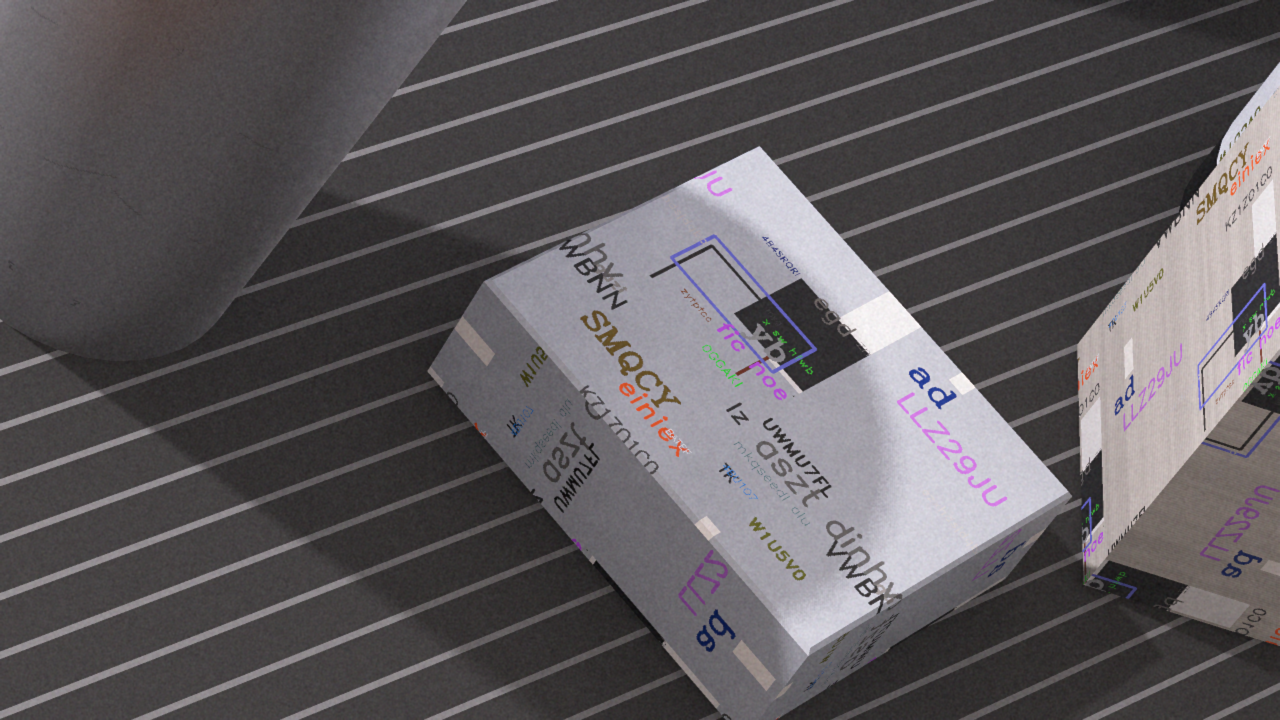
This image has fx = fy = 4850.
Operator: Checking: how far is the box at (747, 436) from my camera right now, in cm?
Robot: Roughly 80 cm.
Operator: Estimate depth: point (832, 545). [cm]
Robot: I'd estimate 79 cm.
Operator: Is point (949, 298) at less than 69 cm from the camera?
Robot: No
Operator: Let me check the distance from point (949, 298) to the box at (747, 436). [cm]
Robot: It's about 9 cm.
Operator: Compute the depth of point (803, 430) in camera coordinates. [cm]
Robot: Roughly 81 cm.
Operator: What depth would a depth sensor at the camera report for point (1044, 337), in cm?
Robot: 88 cm, roughly.
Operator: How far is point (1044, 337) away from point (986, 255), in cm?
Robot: It's about 2 cm.
